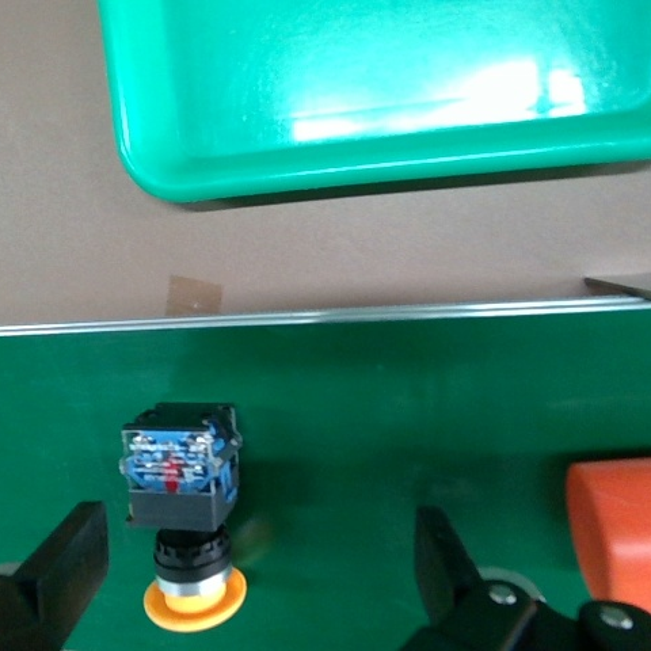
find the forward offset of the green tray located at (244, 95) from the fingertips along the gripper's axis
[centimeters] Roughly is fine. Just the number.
10
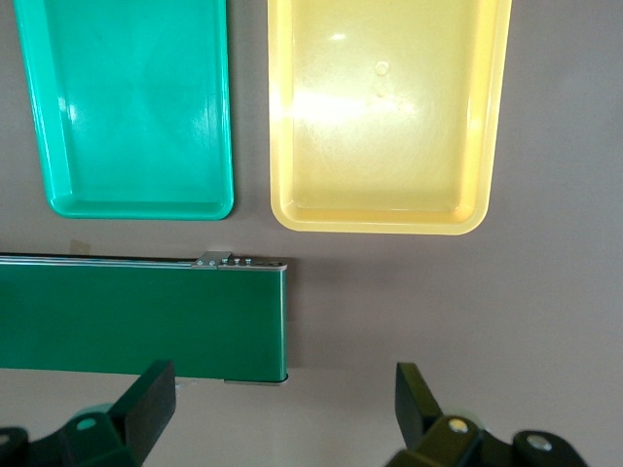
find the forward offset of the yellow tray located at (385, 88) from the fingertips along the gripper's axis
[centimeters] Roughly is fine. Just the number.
31
